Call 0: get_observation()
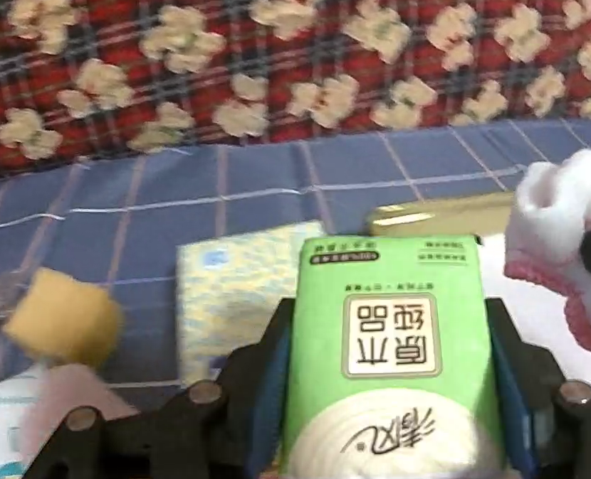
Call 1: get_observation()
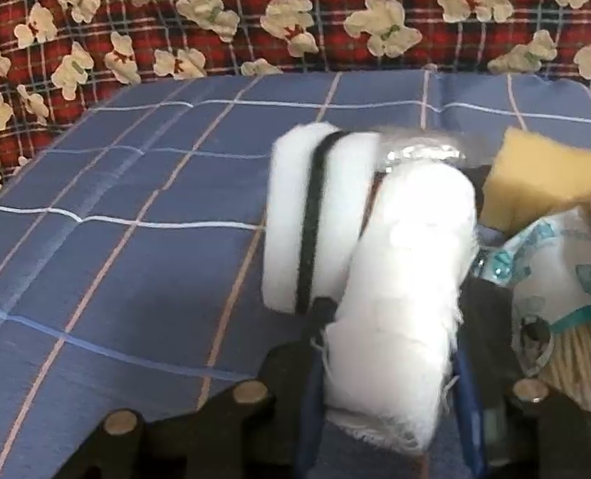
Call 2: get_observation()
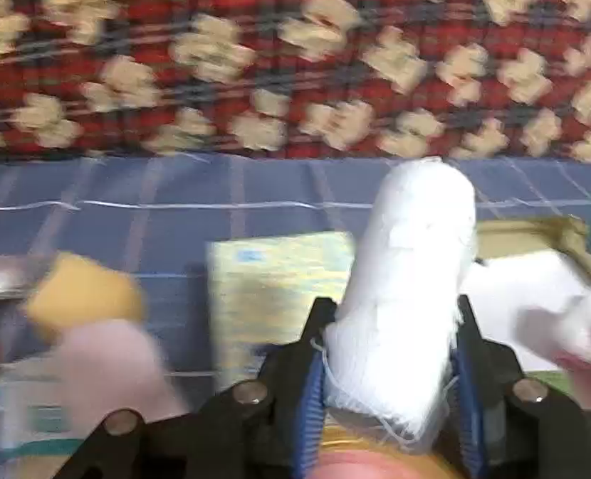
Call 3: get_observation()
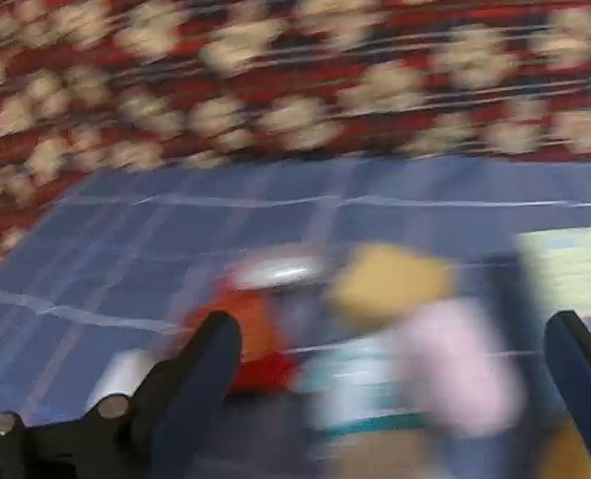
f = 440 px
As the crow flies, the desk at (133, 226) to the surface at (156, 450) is 15.6 inches.
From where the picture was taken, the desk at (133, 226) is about 17.2 inches away.
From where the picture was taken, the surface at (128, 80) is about 18.5 inches away.
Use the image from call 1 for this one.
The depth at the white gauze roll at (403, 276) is 4.0 inches.
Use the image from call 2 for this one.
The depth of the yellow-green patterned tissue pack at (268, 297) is 9.2 inches.
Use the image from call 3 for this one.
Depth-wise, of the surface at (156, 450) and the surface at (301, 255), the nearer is the surface at (156, 450).
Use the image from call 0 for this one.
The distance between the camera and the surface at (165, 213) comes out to 14.7 inches.
